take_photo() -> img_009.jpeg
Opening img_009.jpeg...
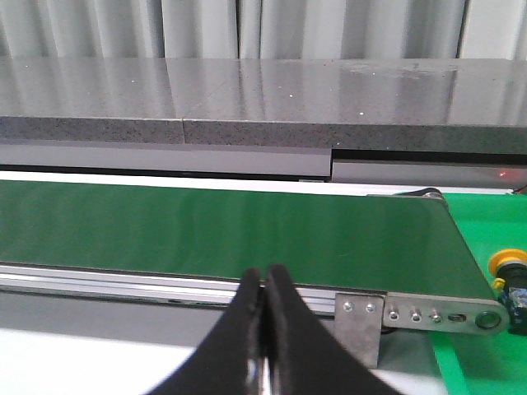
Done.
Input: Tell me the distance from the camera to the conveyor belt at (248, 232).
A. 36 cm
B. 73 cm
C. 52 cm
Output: A
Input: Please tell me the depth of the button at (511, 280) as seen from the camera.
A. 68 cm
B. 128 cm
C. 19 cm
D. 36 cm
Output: D
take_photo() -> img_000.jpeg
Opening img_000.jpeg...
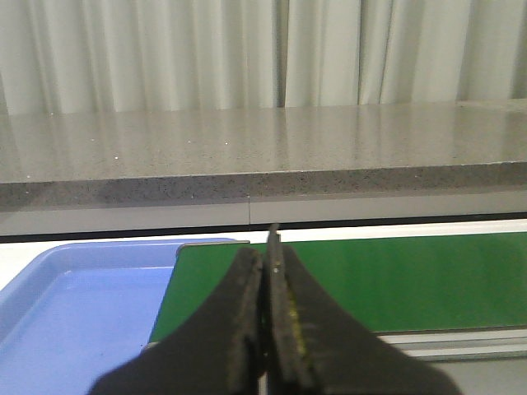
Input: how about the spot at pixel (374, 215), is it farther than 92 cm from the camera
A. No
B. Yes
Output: A
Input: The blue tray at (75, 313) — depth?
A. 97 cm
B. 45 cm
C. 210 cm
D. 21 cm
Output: B
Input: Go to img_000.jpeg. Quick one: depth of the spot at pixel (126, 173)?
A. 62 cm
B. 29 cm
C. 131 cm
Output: A
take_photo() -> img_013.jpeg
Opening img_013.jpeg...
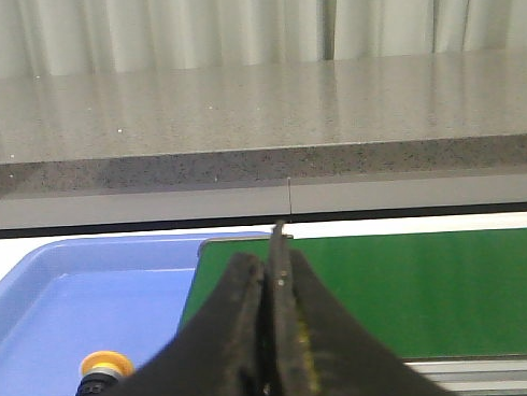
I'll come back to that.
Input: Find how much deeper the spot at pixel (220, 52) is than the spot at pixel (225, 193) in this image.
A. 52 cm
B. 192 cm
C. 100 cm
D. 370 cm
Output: A
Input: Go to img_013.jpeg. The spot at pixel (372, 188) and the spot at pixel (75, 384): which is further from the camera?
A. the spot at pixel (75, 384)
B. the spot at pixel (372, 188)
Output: B
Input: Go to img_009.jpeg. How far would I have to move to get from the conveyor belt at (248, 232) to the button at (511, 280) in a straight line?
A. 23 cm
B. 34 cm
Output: A
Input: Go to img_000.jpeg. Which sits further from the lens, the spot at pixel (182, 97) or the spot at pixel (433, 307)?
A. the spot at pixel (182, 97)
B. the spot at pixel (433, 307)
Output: A
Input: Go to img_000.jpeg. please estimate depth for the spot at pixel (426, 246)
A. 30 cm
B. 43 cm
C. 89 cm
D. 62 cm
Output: B
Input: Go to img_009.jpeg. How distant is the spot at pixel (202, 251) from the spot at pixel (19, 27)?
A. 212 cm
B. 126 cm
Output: B
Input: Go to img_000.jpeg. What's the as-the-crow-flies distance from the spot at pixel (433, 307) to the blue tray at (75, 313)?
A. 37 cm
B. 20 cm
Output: A
